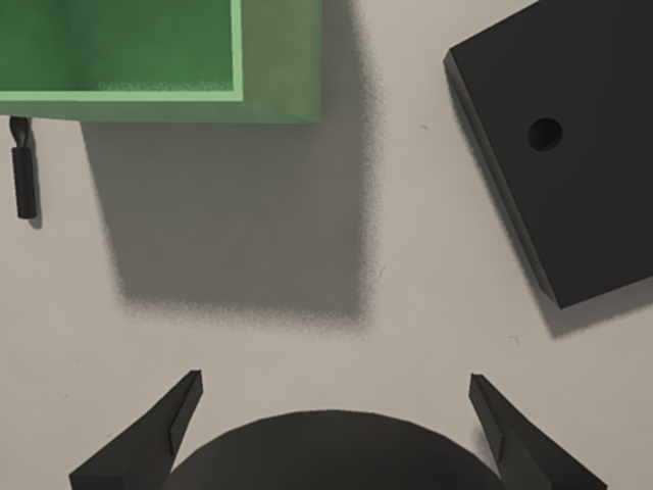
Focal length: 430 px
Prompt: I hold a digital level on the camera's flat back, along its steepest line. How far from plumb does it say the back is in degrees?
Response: 74°.

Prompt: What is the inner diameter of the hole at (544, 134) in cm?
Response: 1 cm.

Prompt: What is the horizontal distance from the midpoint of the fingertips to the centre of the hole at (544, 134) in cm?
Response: 9 cm.

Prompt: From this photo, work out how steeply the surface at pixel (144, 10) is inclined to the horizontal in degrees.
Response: 0°.

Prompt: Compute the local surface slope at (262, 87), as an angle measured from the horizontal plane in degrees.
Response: 90°.

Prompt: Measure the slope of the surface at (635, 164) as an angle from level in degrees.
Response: 0°.

